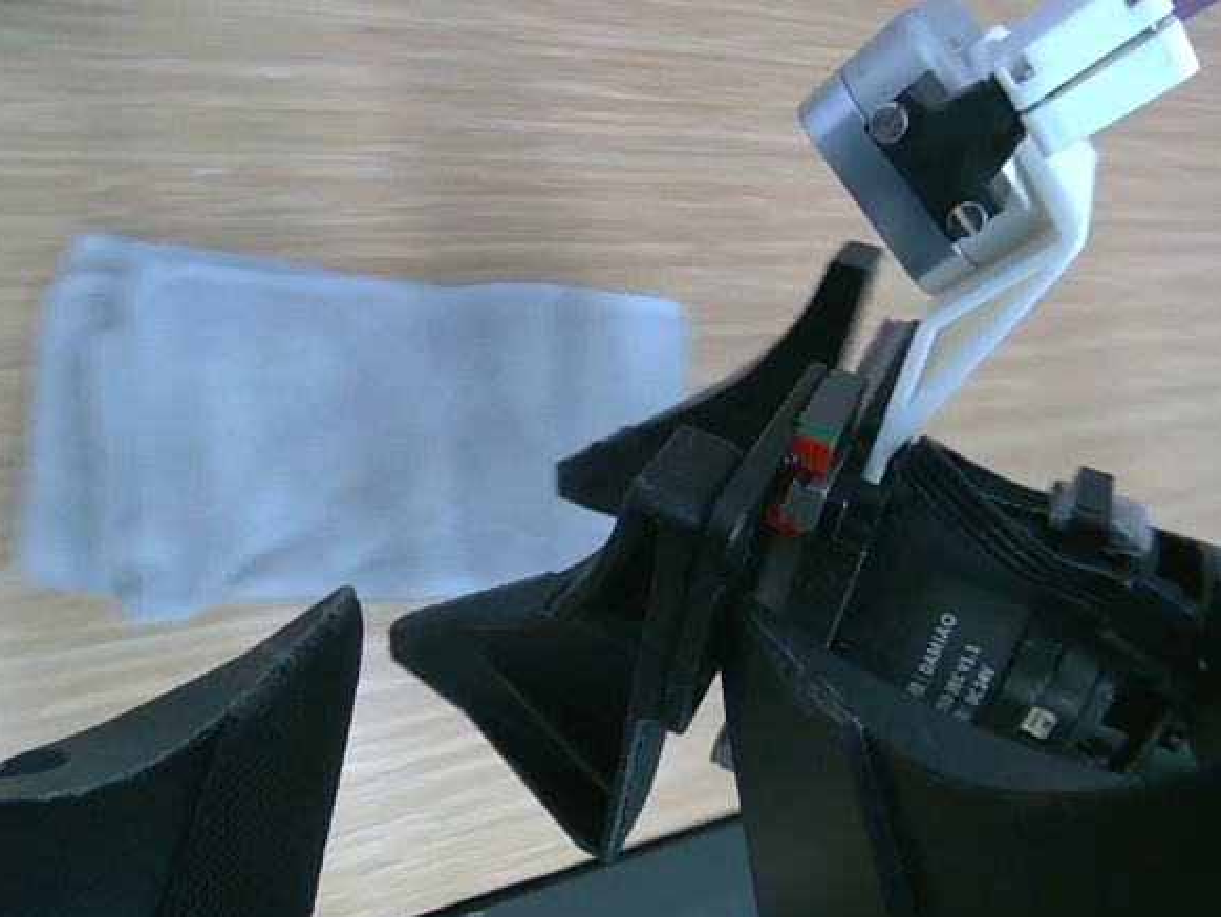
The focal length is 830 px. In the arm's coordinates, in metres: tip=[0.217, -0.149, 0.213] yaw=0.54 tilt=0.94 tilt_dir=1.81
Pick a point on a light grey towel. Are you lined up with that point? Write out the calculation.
Light grey towel: pixel (261, 431)
Spot straight below the gripper: (359, 555)
Offset right in the image: about -0.038 m
Offset up in the image: about 0.049 m
Image right, in the arm's axes = (cos(yaw), sin(yaw)) = (cos(0.54), sin(0.54)) = (0.858, 0.514)
Image up, in the arm's axes = (-sin(yaw), cos(yaw)) = (-0.514, 0.858)
Move = offset right * image right + offset up * image up = -0.038 * (0.858, 0.514) + 0.049 * (-0.514, 0.858) = (-0.058, 0.023) m
Goal = tip + move = (0.217, -0.149) + (-0.058, 0.023) = (0.159, -0.126) m
Length of the move = sqrt((-0.058)^2 + 0.023^2) = 0.062 m
Lined up (within 0.02 m)? 0.062 >= 0.02, so no
